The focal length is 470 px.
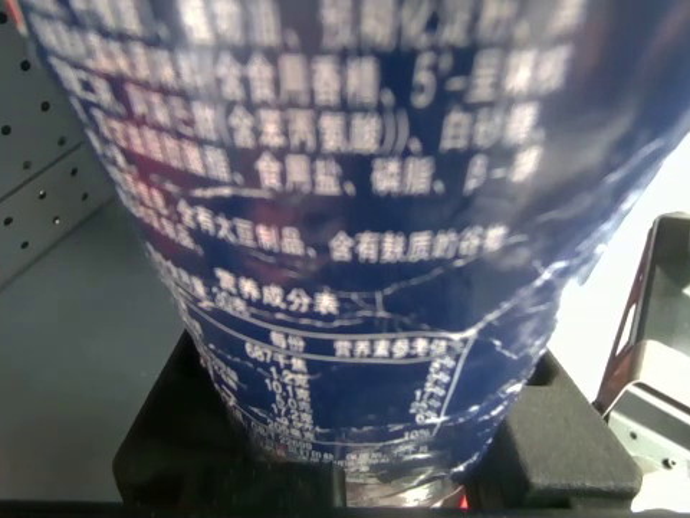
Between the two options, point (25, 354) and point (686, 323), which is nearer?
point (25, 354)

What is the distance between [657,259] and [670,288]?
38mm

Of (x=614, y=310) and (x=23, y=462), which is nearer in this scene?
(x=23, y=462)

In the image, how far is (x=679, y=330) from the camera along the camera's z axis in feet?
1.59

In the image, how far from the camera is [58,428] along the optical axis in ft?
0.79

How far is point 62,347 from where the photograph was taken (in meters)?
0.26

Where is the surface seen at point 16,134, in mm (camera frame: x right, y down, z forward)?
(-172, -65, 237)

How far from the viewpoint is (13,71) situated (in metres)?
0.22

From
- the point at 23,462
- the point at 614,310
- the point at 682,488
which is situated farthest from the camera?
the point at 614,310

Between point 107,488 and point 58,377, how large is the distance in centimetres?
6.9

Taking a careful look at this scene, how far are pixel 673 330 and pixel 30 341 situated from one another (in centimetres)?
54.7

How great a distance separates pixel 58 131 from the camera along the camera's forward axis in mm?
260

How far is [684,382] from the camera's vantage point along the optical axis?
0.44 m

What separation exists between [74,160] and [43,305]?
9.0 centimetres

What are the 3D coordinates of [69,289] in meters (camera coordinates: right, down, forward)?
(-0.172, 0.019, 0.285)

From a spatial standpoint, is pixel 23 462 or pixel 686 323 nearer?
pixel 23 462

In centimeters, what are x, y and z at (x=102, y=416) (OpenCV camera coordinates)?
(-13.1, 8.5, 24.7)

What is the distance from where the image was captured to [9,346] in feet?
0.85

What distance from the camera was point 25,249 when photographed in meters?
0.28

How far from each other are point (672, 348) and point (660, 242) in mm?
143

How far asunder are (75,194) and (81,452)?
157 mm

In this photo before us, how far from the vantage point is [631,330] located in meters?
0.49

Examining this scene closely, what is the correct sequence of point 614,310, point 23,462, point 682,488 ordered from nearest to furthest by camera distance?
point 23,462 → point 682,488 → point 614,310
